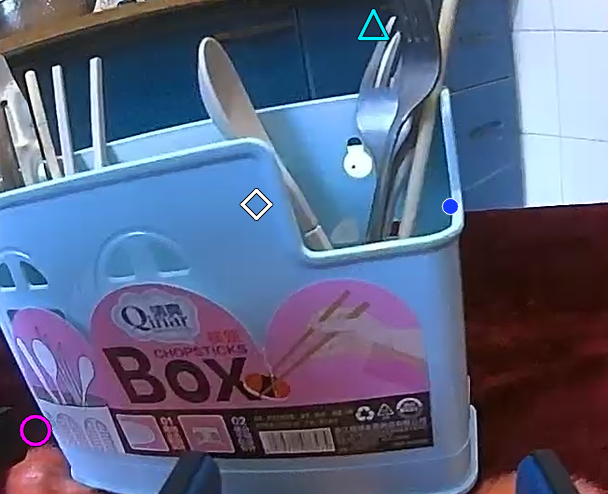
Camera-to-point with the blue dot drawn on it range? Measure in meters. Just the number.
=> 0.186
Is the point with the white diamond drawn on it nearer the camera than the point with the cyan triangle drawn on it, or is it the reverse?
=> point with the white diamond drawn on it
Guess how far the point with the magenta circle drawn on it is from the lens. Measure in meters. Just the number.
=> 0.289
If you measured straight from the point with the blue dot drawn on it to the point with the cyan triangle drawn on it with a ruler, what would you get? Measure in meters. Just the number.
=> 0.955
